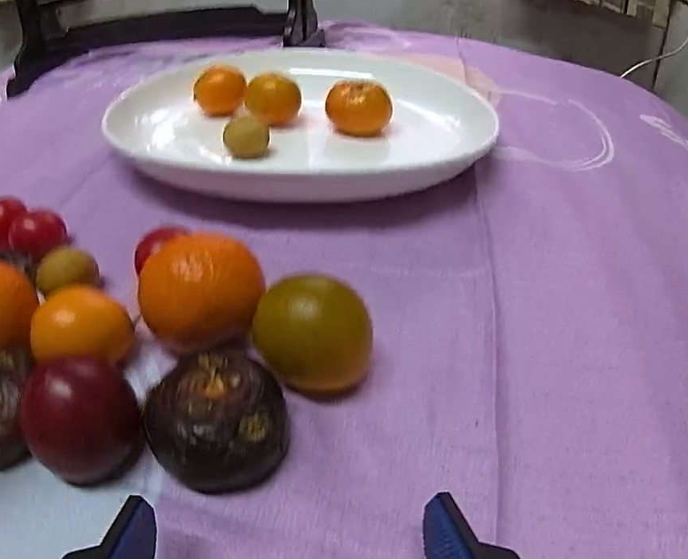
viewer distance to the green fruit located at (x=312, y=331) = 0.150 m.
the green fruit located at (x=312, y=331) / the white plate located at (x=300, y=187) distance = 0.093 m.
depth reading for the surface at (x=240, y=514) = 0.128 m.
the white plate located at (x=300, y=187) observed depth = 0.222 m.
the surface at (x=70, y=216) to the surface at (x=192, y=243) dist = 0.131 m.
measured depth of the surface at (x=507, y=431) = 0.154 m.
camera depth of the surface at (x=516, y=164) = 0.300 m.
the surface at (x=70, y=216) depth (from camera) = 0.246 m.
